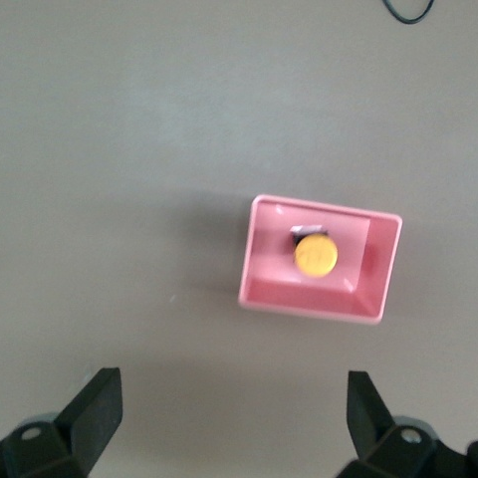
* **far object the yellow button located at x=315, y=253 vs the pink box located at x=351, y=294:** The pink box.
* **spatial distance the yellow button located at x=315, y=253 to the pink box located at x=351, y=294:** 11.4 cm.
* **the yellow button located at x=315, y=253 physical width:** 3.9 cm.
